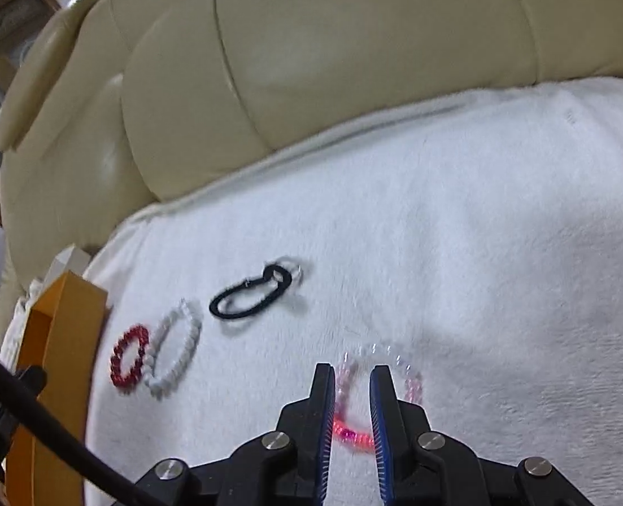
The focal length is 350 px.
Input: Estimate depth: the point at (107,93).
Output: Maybe 462mm.
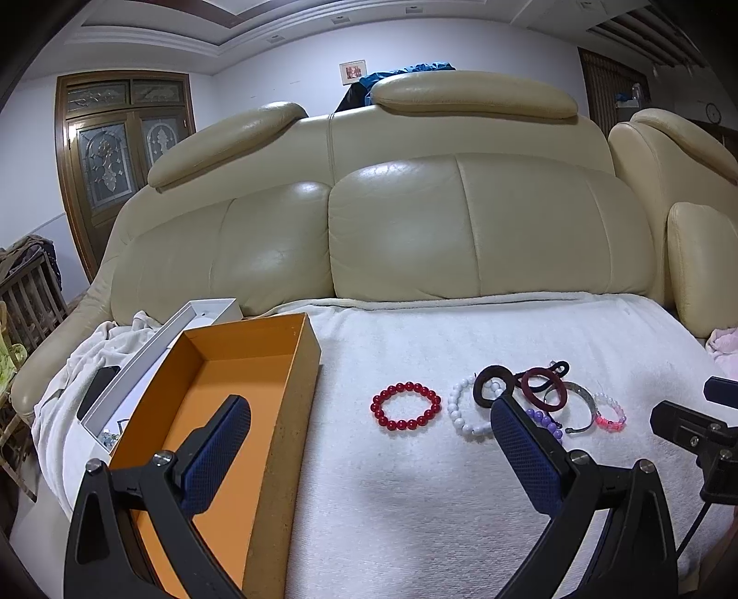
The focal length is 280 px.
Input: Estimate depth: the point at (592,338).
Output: Maybe 294mm.
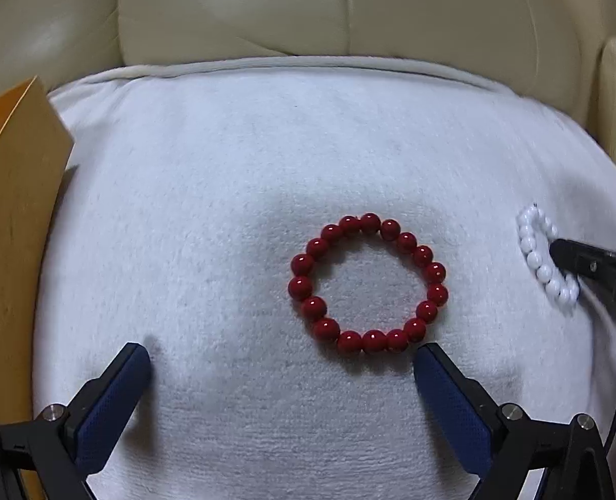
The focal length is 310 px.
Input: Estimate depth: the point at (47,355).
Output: Maybe 98mm.
